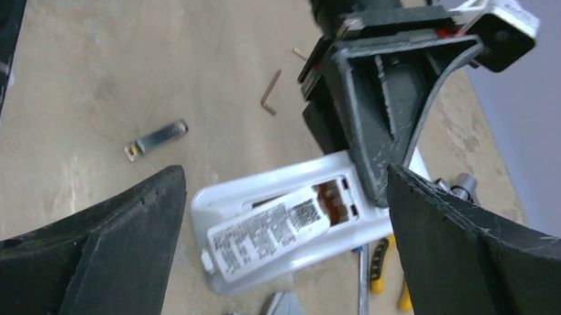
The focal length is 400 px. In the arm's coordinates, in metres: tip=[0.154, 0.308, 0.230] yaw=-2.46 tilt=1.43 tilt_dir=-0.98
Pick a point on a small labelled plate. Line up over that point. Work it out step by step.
Small labelled plate: pixel (171, 131)
Spot straight below the gripper: (233, 208)
Error right in the image ≈ 0.005 m, after correcting for the viewing angle (in raw pixels, the point is left of the landing spot)
Error up in the image ≈ 0.121 m
Image right, in the arm's axes = (cos(yaw), sin(yaw)) = (cos(-2.46), sin(-2.46)) = (-0.777, -0.630)
Image up, in the arm's axes = (-sin(yaw), cos(yaw)) = (0.630, -0.777)
Move = error right × image right + error up × image up = 0.005 × (-0.777, -0.630) + 0.121 × (0.630, -0.777) = (0.072, -0.097) m
Goal = tip + move = (0.154, 0.308) + (0.072, -0.097) = (0.226, 0.211) m
Length of the move = √(0.072² + (-0.097)²) = 0.121 m
Already lined up (within 0.02 m)? 0.121 ≥ 0.02, so no
